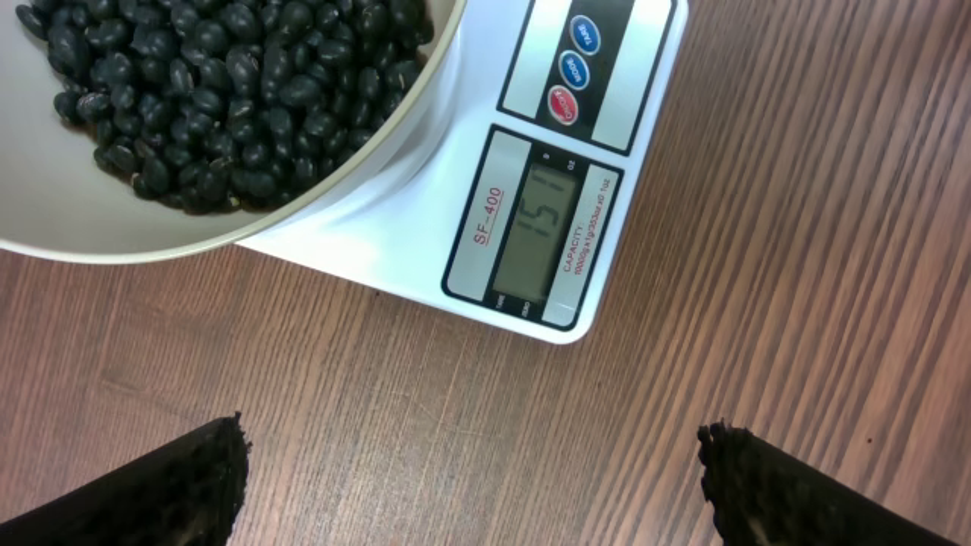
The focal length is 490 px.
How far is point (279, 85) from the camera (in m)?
0.152
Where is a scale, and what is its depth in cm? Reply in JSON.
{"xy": [477, 232], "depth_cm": 18.8}
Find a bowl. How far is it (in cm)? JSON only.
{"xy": [76, 219], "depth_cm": 13.5}
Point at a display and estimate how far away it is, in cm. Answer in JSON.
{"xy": [534, 243], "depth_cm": 19.1}
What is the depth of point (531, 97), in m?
0.188
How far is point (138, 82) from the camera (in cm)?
15.8
